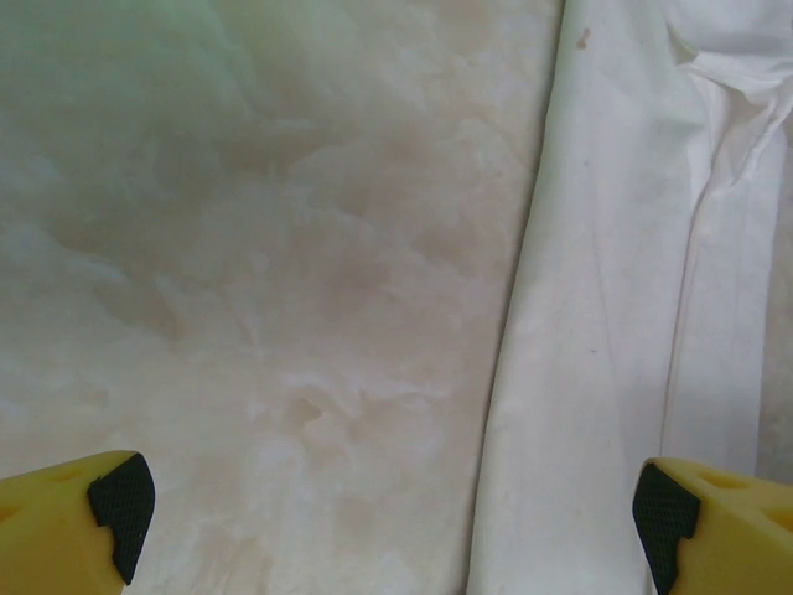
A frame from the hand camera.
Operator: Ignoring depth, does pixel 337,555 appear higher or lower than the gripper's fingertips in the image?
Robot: Lower
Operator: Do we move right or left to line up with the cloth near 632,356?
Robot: Right
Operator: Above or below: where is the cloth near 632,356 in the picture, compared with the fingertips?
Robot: Above
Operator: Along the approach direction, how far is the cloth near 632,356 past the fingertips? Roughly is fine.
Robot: Approx. 15 cm
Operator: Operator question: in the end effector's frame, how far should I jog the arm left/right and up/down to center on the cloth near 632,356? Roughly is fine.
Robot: Right: 13 cm, down: 7 cm
